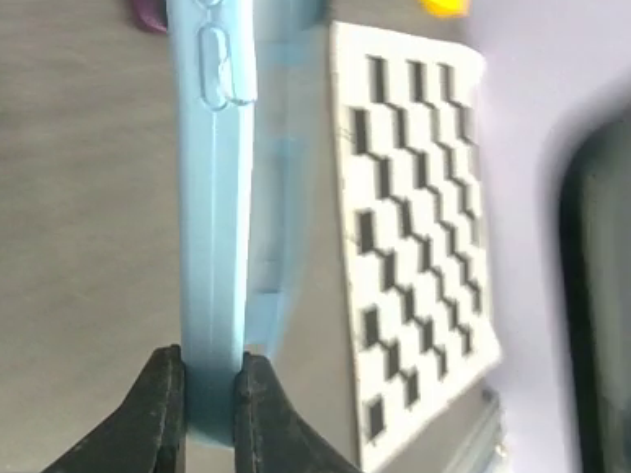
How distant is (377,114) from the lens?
55.8 cm

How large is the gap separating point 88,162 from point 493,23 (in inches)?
22.29

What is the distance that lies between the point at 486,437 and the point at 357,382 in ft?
1.17

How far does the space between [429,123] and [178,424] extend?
577 mm

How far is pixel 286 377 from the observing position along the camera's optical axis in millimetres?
449

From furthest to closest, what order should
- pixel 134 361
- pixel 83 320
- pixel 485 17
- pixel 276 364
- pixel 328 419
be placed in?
pixel 485 17, pixel 328 419, pixel 276 364, pixel 134 361, pixel 83 320

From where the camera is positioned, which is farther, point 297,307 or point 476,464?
point 476,464

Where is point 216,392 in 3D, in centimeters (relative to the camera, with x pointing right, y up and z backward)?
(-1.8, -2.8, -12.5)

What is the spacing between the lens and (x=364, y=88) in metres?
0.54

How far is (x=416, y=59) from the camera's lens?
0.62 meters

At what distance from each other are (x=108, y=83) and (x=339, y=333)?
0.27m

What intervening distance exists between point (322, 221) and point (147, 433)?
0.40 meters

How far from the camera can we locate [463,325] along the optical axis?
2.439ft

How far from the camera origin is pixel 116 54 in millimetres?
318

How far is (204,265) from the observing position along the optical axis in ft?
0.36

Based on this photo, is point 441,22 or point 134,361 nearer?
point 134,361

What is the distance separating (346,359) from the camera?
52.1cm

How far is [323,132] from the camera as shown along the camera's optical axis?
0.49 metres

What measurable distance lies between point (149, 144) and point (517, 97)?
1.723 ft

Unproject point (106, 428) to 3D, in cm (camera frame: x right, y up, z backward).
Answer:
(-2.9, -2.7, -9.3)

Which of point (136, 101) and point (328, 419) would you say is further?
point (328, 419)

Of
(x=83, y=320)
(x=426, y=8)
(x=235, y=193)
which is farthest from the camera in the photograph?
(x=426, y=8)

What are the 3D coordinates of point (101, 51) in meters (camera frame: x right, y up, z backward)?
(-0.096, 0.083, -0.312)
